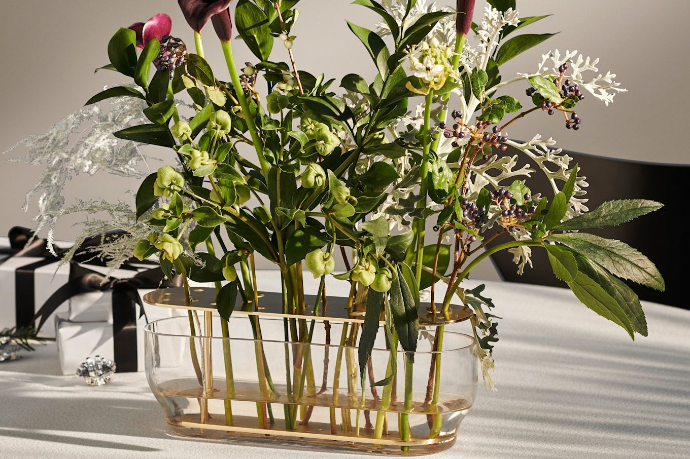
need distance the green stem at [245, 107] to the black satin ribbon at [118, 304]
~50.4 cm
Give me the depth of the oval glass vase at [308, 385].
~112.8 cm
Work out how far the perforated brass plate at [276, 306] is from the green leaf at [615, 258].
~36.6 cm
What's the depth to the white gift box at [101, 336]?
~144.7 cm
